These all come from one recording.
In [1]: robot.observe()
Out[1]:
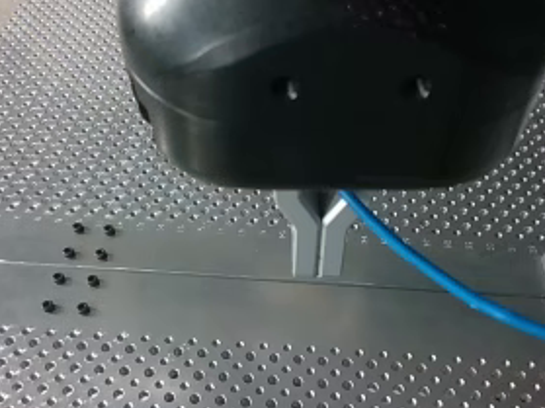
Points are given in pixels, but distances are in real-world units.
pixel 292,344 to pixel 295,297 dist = 4.7 centimetres
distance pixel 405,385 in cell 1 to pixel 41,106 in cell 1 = 51.4 centimetres
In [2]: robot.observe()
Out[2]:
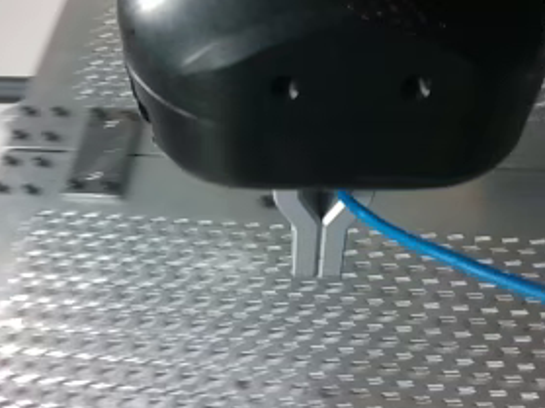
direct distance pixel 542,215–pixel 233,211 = 24.4 centimetres
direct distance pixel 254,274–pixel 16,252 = 20.1 centimetres
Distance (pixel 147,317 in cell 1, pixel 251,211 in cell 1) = 15.2 centimetres
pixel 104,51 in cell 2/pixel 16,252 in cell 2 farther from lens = Pixel 104,51 in cell 2
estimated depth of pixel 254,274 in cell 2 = 45.9 centimetres
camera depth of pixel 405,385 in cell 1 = 46.8 centimetres
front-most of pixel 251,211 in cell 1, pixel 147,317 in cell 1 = Pixel 147,317 in cell 1
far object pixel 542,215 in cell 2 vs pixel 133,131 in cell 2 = Pixel 133,131 in cell 2
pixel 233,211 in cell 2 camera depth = 49.3 centimetres
